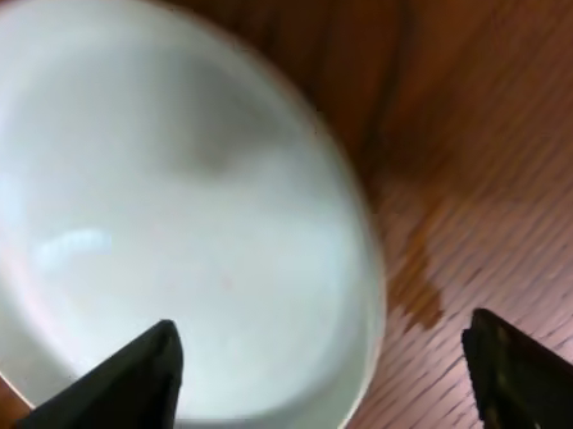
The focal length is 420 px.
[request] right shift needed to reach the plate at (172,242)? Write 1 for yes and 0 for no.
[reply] 0
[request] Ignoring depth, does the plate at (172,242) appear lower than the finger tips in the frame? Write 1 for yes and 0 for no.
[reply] 0
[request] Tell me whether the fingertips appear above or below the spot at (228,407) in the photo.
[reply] above
